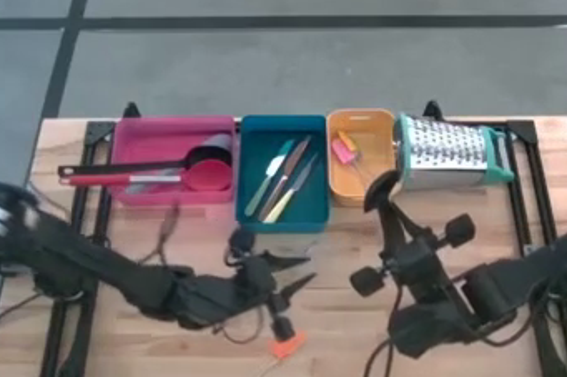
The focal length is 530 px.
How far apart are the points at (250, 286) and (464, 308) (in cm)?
29.0
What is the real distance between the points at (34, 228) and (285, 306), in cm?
36.1
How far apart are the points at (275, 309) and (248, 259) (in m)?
0.097
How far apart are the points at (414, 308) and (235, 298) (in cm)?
27.1
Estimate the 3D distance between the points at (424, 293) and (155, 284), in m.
0.376
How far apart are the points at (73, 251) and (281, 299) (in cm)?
30.1
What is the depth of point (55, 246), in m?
0.679
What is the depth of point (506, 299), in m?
0.655
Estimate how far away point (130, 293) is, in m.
0.735
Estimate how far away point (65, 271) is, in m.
0.895
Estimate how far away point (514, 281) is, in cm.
66.0
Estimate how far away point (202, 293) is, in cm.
70.2
